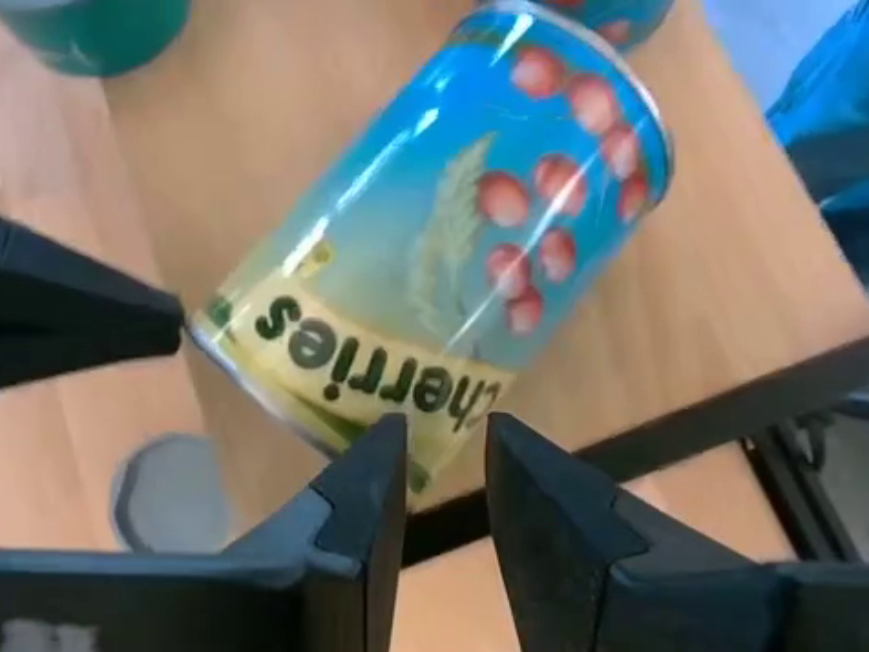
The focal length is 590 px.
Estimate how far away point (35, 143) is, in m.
0.369
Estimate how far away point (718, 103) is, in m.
0.186
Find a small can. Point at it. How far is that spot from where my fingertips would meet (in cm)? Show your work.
Where the fingertips would meet: pixel (441, 437), depth ≈ 11.0 cm
Small can: pixel (395, 302), depth ≈ 11.4 cm
Forward = object depth - fingertip depth = 11.4 - 11.0 = 0.4 cm
Right of the fingertips ≈ -0.9 cm
Down from the fingertips ≈ -2.5 cm
Distance = √(forward² + right² + down²) = √(0.4² + (-0.9)² + (-2.5)²) = 2.7 cm
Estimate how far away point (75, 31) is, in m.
0.180
